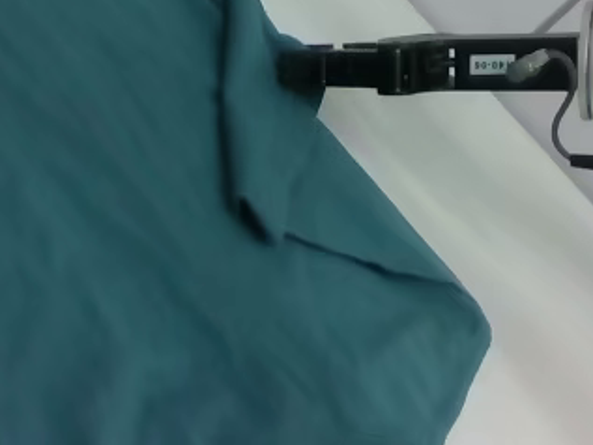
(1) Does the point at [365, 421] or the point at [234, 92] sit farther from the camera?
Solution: point at [234, 92]
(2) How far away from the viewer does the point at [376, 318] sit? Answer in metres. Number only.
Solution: 0.484
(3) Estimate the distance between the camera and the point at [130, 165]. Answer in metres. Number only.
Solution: 0.435
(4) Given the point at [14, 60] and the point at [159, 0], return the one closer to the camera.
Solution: point at [14, 60]
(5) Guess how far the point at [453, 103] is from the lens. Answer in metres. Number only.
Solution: 0.778
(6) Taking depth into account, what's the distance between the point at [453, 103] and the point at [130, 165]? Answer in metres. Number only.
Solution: 0.387
